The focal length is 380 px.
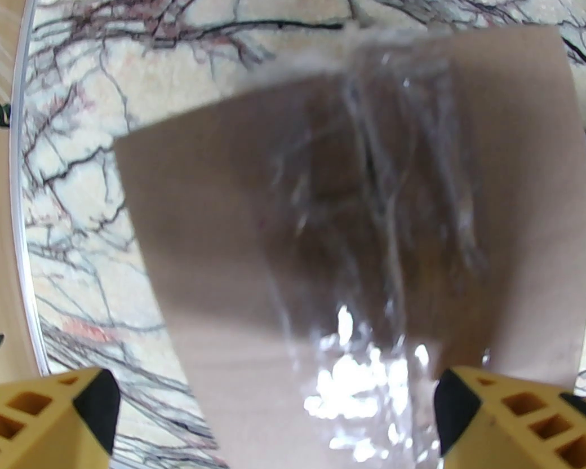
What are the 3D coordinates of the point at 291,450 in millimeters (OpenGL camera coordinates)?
(0, -75, -113)

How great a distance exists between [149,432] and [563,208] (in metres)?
0.417

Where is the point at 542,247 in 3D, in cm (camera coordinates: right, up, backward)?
(7.2, -0.5, -8.9)

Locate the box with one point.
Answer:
(356, 202)

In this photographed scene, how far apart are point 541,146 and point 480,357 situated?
6.4cm

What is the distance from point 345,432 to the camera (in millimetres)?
109

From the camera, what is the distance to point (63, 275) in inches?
12.16

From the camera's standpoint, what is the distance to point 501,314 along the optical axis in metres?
0.095

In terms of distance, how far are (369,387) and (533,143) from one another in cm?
8.5

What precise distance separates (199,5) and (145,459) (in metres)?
0.476

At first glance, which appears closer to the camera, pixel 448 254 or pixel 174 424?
pixel 448 254

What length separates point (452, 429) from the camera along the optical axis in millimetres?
84

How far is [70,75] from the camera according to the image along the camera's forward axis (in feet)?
0.844

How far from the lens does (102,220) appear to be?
0.939 ft

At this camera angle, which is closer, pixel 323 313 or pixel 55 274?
pixel 323 313

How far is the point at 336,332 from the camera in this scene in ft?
0.340

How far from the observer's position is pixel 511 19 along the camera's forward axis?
20.3 cm

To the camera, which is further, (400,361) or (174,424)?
(174,424)
